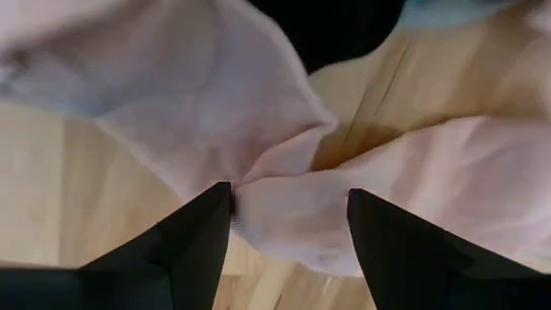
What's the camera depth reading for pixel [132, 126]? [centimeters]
approximately 11.0 cm
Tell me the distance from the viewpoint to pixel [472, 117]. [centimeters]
approximately 13.4 cm
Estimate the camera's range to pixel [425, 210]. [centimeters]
approximately 14.7 cm
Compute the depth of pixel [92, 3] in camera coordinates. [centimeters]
approximately 8.7 cm
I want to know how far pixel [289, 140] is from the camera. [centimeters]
approximately 12.0 cm
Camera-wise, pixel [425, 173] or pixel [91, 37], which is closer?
pixel [91, 37]
